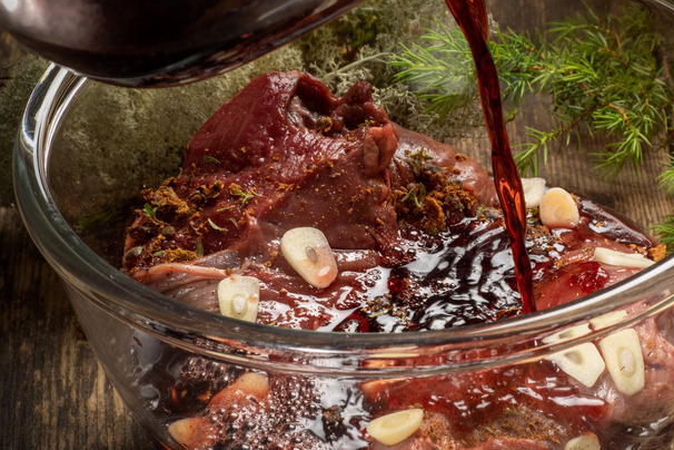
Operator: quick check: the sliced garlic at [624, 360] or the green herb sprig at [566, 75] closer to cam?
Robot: sliced garlic
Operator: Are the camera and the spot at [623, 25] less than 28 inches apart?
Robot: Yes.
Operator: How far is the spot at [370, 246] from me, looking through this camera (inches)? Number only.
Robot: 19.4
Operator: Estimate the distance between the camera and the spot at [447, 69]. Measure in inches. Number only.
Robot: 22.0
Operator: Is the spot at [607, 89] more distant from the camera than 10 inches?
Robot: Yes.
